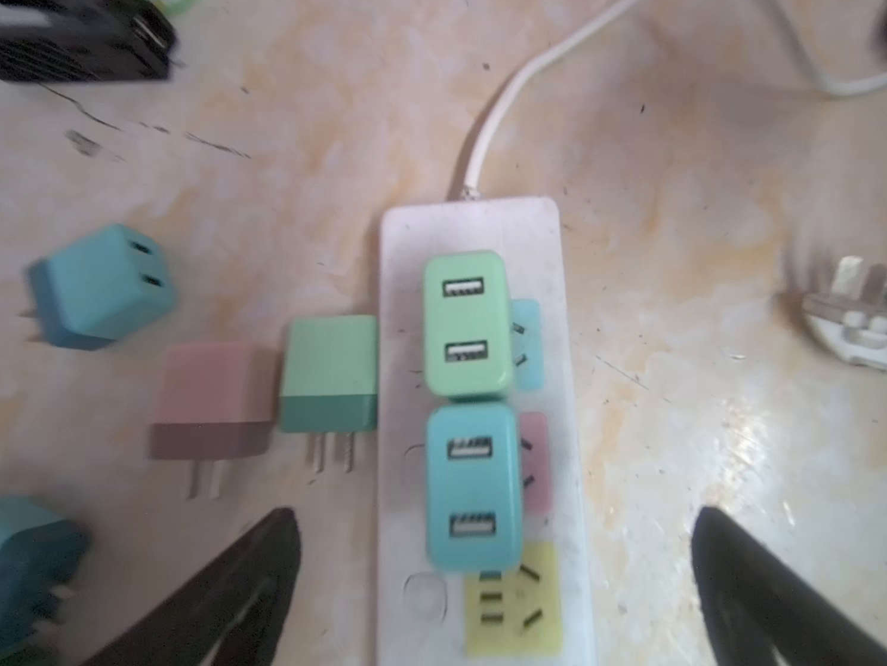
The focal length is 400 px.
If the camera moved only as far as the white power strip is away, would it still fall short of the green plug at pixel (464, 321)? no
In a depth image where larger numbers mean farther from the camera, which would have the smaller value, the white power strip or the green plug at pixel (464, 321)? the green plug
